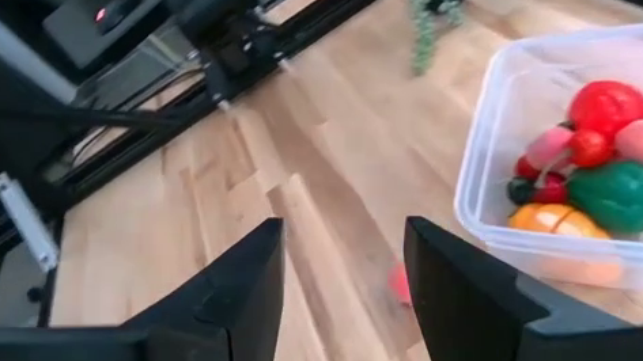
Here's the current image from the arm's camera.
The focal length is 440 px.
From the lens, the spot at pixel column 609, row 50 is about 32 centimeters away.
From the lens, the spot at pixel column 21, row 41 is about 315 centimeters away.
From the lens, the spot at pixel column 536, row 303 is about 7 centimeters away.
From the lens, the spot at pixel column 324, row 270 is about 40 centimeters away.
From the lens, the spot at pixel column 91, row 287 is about 54 centimeters away.
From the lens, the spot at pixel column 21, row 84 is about 305 centimeters away.
